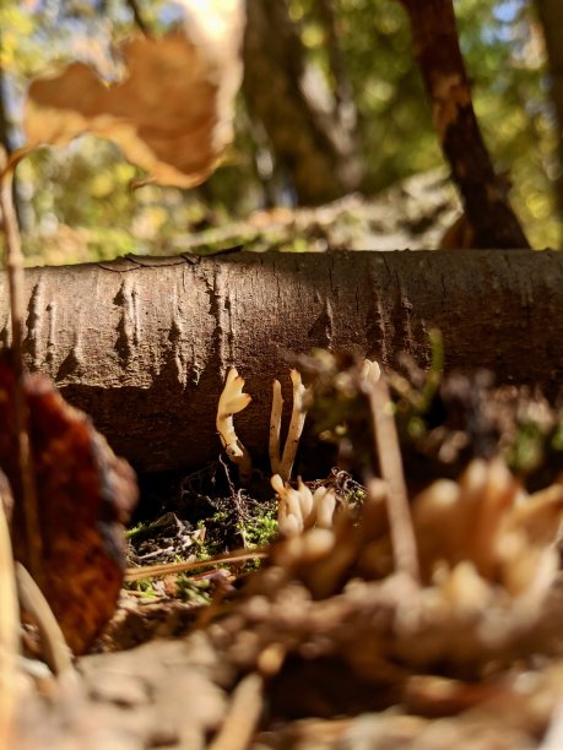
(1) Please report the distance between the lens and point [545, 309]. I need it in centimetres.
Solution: Around 32 cm.
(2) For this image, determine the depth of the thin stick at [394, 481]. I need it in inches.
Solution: The camera is 8 in from the thin stick at [394, 481].
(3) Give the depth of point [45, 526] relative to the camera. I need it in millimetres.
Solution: Around 225 mm.
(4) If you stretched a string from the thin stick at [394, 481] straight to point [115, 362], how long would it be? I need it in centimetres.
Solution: Close to 13 cm.
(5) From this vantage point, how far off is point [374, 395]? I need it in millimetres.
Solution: Roughly 224 mm.
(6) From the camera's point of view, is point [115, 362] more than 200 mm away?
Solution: yes
